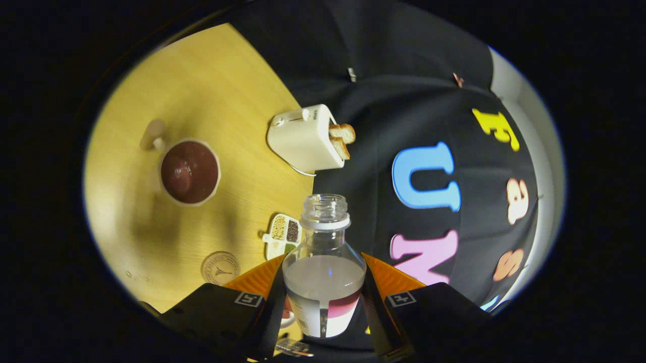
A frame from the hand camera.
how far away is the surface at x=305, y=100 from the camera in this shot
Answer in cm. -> 93.7 cm
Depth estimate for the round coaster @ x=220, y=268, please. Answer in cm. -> 22.9 cm
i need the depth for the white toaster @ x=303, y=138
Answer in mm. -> 370 mm
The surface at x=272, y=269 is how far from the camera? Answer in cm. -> 10.9 cm
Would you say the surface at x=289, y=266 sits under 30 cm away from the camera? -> yep
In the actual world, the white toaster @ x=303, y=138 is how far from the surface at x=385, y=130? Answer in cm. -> 51.3 cm
